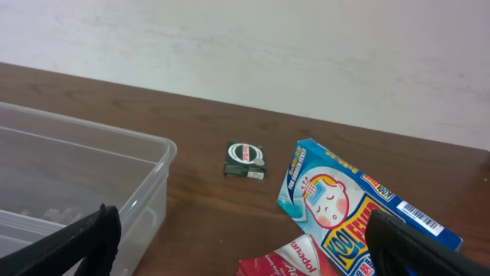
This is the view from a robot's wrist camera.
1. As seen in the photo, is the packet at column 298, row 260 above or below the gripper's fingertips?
below
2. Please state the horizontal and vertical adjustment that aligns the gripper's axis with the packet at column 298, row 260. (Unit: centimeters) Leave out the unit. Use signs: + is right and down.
5.2, 13.1
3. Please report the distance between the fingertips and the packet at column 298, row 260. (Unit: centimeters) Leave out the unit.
16.9
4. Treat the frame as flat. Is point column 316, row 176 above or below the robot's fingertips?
above
